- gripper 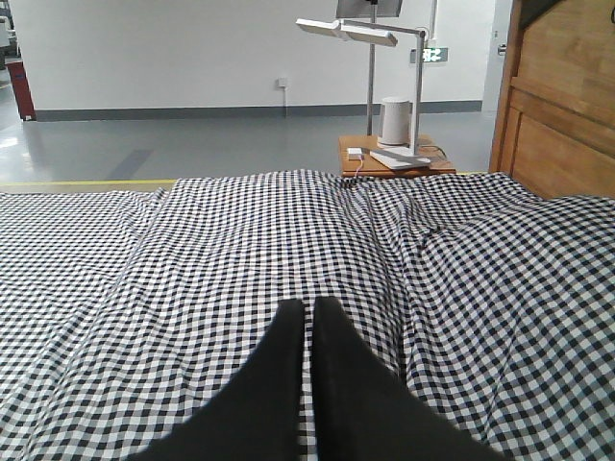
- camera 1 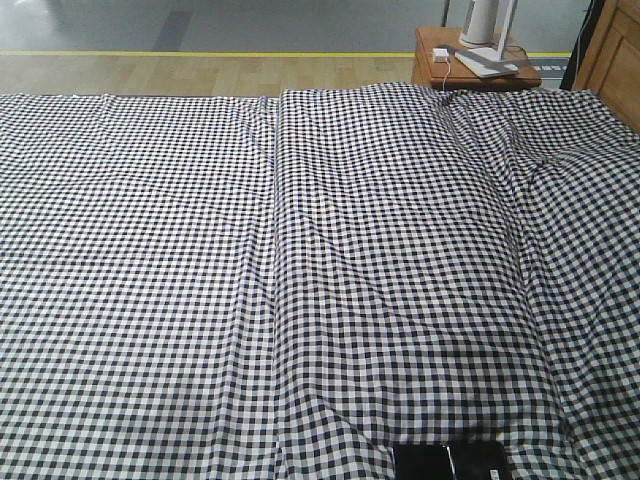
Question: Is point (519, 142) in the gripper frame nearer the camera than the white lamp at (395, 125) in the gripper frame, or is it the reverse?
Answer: point (519, 142) in the gripper frame

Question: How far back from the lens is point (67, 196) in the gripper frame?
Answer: about 1.514m

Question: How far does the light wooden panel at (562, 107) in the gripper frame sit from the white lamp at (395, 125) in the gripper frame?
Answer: about 0.781m

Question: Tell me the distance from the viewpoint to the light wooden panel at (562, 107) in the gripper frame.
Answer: about 1.167m

